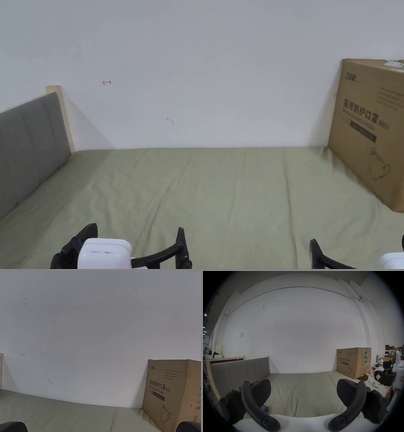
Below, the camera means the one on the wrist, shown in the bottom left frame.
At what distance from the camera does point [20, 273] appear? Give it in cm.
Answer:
Around 123.9 cm
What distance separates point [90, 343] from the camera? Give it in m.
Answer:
Around 1.219 m
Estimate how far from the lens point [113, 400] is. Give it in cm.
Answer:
Around 119.1 cm
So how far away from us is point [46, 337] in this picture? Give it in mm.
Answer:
Around 1203 mm
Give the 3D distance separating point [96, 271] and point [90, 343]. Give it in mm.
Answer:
Around 813 mm
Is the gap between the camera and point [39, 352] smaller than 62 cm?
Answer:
No
